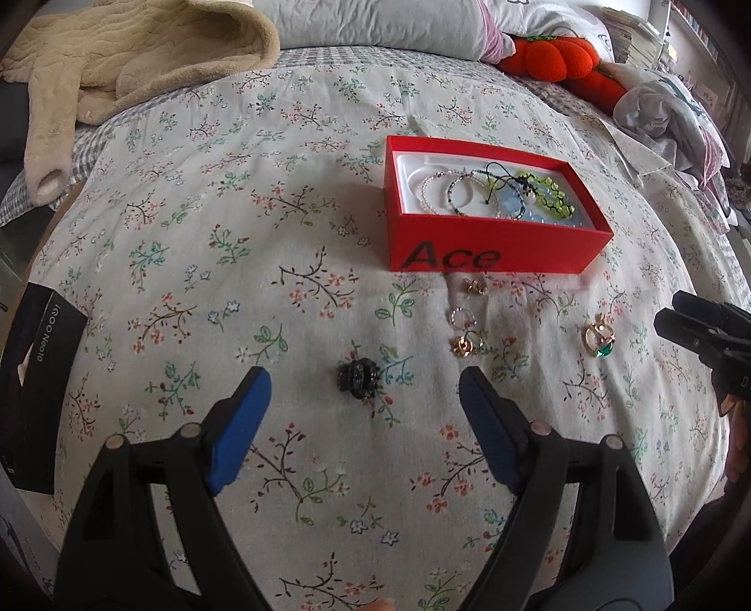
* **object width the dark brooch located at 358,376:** 0.025 m.
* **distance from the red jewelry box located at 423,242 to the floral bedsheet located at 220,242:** 0.156 m.
